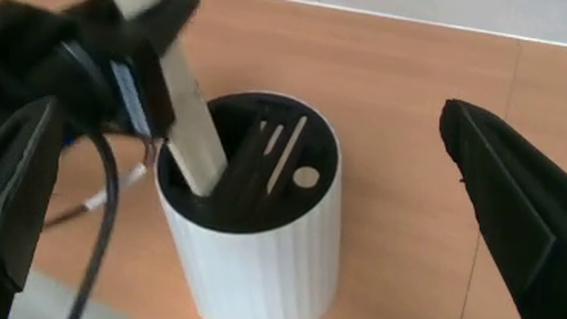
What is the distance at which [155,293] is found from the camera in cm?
56.3

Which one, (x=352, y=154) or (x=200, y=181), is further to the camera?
(x=352, y=154)

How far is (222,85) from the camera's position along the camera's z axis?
0.785 metres

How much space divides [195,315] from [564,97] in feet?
1.901

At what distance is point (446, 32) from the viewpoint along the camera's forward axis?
2.674ft

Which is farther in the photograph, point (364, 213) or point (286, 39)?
point (286, 39)

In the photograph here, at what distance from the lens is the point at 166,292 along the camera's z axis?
0.564 m

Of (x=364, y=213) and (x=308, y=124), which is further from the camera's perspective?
(x=364, y=213)

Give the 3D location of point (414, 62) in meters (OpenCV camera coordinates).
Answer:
(0.201, -0.154, 0.809)

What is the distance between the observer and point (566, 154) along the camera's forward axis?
0.670 meters

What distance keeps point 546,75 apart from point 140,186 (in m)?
0.604

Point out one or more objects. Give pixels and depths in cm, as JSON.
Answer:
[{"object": "white holder", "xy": [258, 256], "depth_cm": 39.3}]

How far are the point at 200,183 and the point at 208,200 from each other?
0.015 meters

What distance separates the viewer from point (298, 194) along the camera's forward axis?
15.72 inches

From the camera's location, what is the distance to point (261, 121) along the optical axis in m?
0.444

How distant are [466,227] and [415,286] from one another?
99 mm

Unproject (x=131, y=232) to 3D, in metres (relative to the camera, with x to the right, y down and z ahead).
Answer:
(-0.193, 0.092, 0.620)

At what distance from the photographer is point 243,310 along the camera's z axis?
0.456 metres
